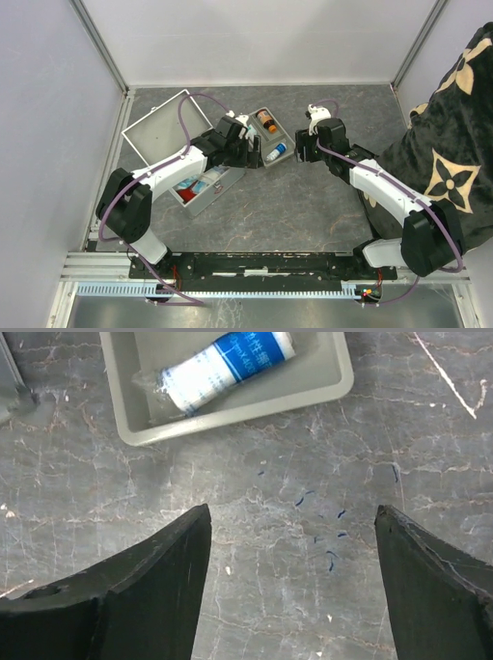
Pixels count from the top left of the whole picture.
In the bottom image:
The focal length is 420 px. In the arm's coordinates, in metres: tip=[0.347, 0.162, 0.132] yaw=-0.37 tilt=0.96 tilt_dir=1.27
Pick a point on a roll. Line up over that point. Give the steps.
Roll: at (229, 360)
Where the gripper would land: (311, 504)
Gap right in the image ≈ -0.047 m
Gap up in the image ≈ 0.086 m
Image right, in the arm's axes = (cos(yaw), sin(yaw)) = (cos(-0.37), sin(-0.37)) = (0.932, -0.362)
Image up, in the arm's axes = (-sin(yaw), cos(yaw)) = (0.362, 0.932)
Move = gap right * image right + gap up * image up = -0.047 * (0.932, -0.362) + 0.086 * (0.362, 0.932) = (-0.013, 0.097) m
New position = tip + move = (0.347, 0.162) + (-0.013, 0.097) = (0.334, 0.259) m
Length of the move = sqrt((-0.013)^2 + 0.097^2) = 0.098 m
Lined up before moving (within 0.02 m)? 0.098 >= 0.02, so no
